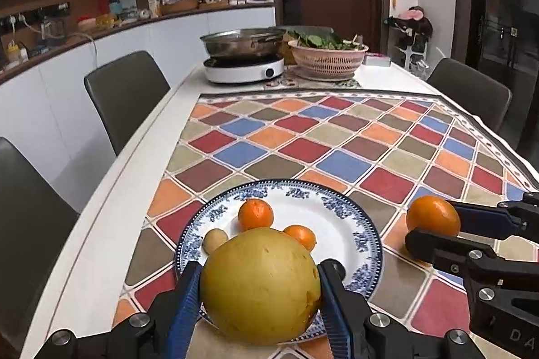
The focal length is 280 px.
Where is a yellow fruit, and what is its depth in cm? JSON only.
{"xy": [260, 282], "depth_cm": 9.5}
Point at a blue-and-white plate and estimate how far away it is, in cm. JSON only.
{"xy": [346, 233], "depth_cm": 29.9}
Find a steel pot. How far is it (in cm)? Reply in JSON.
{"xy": [240, 44], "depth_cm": 68.2}
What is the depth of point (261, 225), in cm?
29.8
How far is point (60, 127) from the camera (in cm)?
83.3
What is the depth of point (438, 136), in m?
0.485
